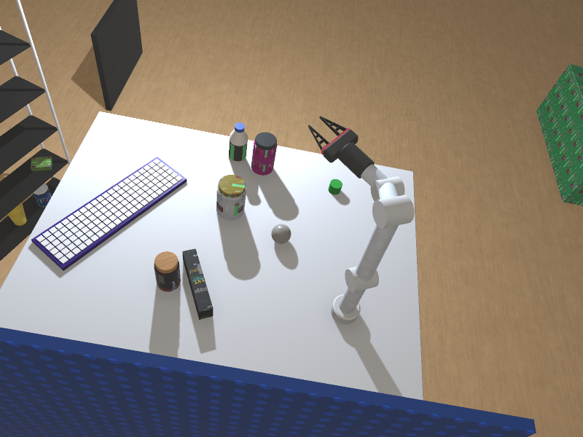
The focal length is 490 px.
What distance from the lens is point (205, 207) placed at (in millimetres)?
1438

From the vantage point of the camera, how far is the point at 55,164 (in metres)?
2.34

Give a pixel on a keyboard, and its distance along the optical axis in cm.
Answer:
(108, 213), 135.6 cm

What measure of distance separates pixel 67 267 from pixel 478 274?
2.07 meters

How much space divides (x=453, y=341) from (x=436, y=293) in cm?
25.9

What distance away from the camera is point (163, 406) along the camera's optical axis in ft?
2.85

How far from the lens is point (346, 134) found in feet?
3.99

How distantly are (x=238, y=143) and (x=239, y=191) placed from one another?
0.695ft

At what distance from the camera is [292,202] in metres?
1.50

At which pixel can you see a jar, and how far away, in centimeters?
[231, 197], 133.7 centimeters

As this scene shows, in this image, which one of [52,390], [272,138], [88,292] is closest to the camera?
[52,390]

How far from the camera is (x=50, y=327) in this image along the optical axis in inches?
45.64

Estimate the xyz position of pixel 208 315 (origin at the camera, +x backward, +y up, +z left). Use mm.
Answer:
(-1220, -243, 208)

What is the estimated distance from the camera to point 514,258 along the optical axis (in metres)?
2.69

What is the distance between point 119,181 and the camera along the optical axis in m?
1.43

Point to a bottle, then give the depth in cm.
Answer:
[237, 144], 148.7 cm

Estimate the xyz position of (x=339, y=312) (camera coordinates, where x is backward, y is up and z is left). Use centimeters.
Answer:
(-125.5, -24.2, -12.3)

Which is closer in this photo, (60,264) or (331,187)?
(60,264)

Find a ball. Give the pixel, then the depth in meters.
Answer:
(280, 234), 1.356 meters

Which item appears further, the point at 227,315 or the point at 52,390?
the point at 227,315

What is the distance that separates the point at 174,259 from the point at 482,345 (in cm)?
173.6
